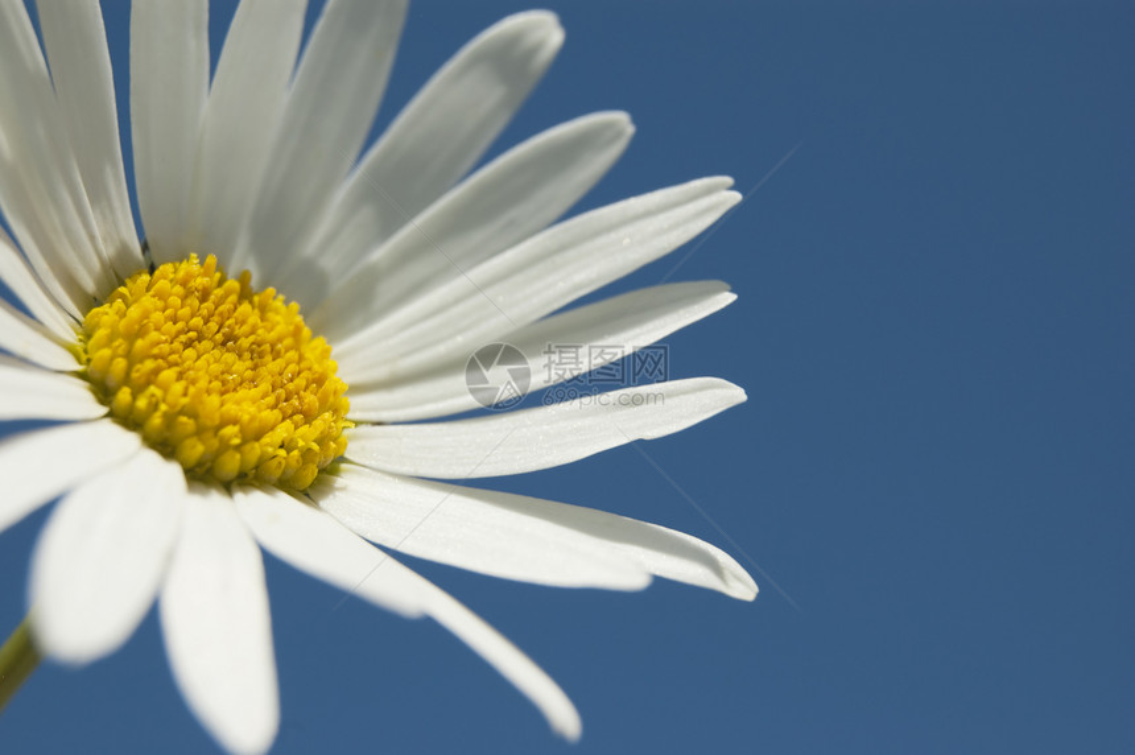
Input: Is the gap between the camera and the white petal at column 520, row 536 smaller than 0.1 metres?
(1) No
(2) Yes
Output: 2
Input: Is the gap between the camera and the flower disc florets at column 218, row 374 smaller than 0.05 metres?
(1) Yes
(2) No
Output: 2
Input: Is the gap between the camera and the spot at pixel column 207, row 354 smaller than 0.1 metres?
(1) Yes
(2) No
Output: 1
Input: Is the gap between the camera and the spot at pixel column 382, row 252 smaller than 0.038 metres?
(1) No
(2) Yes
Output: 1
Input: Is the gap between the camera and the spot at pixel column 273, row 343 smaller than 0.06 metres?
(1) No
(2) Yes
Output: 1
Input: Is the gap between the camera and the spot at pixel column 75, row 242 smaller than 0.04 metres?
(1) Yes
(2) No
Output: 2
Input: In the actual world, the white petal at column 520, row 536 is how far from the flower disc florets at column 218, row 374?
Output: 0.018 metres.
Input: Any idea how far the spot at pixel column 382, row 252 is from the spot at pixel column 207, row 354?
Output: 0.013 metres.
